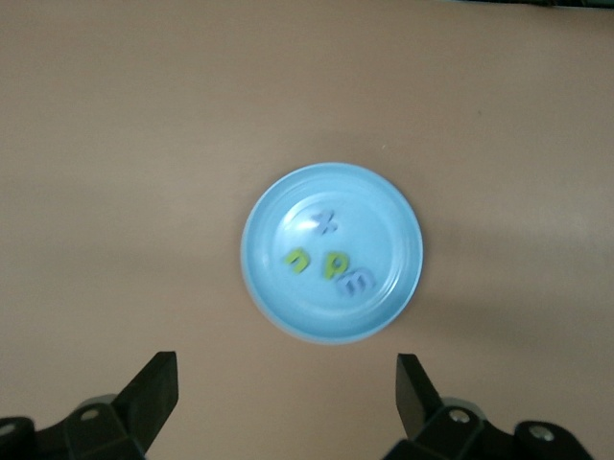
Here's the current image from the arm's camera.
The real width of the blue plate at x=331, y=244 is roughly 199 mm.
